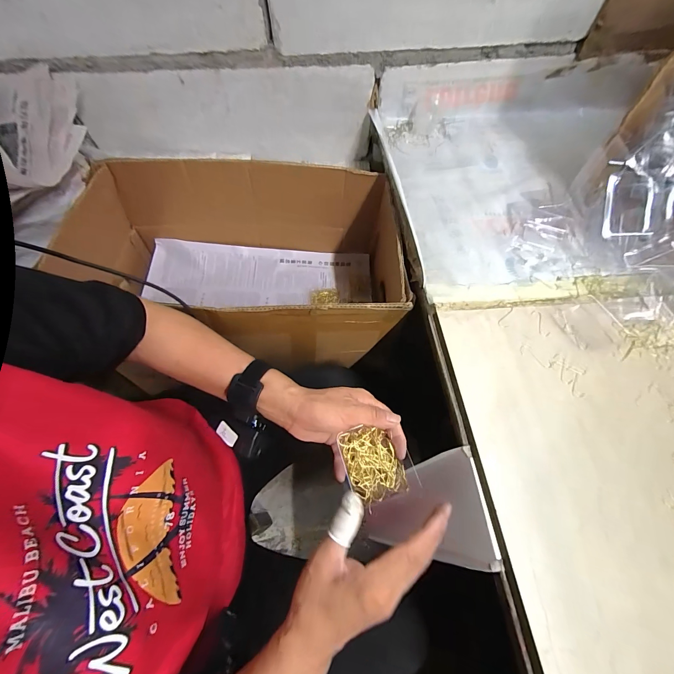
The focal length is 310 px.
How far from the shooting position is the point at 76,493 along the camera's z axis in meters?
0.22

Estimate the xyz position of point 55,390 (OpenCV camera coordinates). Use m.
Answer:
(-0.197, 0.038, 0.219)

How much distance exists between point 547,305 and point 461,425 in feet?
0.77

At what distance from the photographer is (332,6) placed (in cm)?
53.3

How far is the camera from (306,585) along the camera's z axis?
258 mm

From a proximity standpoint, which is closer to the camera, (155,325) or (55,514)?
(55,514)

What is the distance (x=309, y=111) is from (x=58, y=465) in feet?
2.45

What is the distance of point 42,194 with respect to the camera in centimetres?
53.1

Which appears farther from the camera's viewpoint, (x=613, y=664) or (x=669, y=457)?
(x=669, y=457)

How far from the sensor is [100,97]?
0.60 m

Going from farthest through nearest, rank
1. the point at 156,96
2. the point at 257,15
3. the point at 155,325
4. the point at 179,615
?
the point at 156,96, the point at 257,15, the point at 155,325, the point at 179,615

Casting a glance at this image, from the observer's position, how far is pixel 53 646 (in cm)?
17.6

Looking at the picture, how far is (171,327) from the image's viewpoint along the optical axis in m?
0.35

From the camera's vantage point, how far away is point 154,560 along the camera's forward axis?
25.4 centimetres

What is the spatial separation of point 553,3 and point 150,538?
982 mm

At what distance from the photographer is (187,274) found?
2.634 feet

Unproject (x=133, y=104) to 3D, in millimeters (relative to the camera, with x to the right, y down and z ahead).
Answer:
(-404, -460, 621)

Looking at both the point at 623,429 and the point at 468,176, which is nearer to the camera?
the point at 623,429

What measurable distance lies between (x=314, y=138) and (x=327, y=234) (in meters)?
0.21

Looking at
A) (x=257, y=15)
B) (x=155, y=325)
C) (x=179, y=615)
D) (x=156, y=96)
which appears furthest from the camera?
(x=156, y=96)

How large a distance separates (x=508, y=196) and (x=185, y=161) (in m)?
0.63

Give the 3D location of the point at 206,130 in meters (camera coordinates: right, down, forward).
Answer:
(-0.278, -0.439, 0.666)

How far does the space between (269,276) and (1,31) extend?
60.1cm
